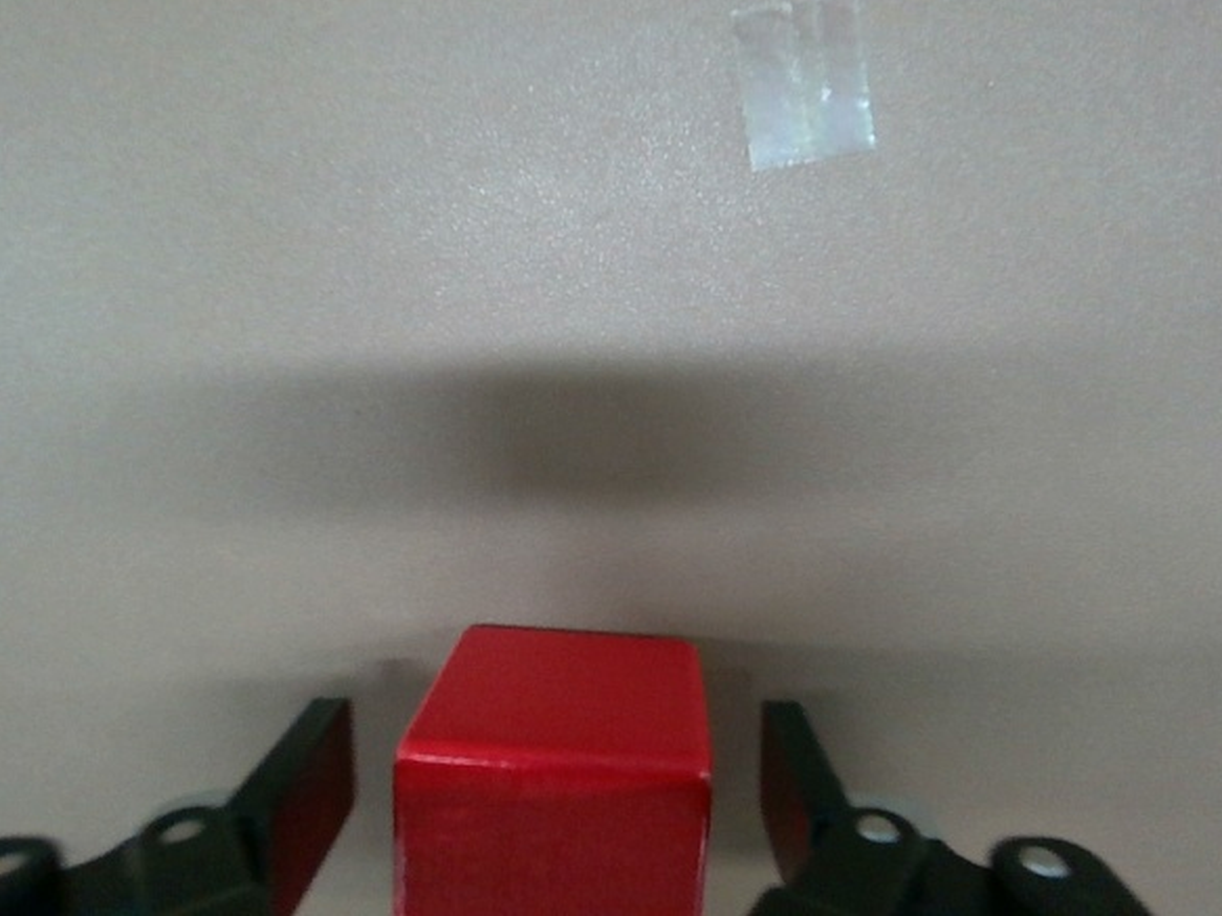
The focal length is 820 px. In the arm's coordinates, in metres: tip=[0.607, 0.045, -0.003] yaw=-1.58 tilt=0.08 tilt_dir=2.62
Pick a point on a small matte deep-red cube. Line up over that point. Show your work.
Small matte deep-red cube: at (554, 768)
Going straight down, the gripper lands at: (557, 729)
Error right in the picture: about 0.005 m
Error up in the picture: about 0.017 m, after correcting for the viewing angle (in raw pixels, the point is below the landing spot)
Picture right, in the arm's axes = (cos(yaw), sin(yaw)) = (cos(-1.58), sin(-1.58)) = (-0.009, -1.000)
Picture up, in the arm's axes = (-sin(yaw), cos(yaw)) = (1.000, -0.009)
Move = error right * picture right + error up * picture up = 0.005 * (-0.009, -1.000) + 0.017 * (1.000, -0.009) = (0.017, -0.005) m
Goal = tip + move = (0.607, 0.045) + (0.017, -0.005) = (0.624, 0.040) m
Distance to move = sqrt(0.017^2 + (-0.005)^2) = 0.018 m
Lined up already (within 0.02 m)? 0.018 < 0.02, so yes
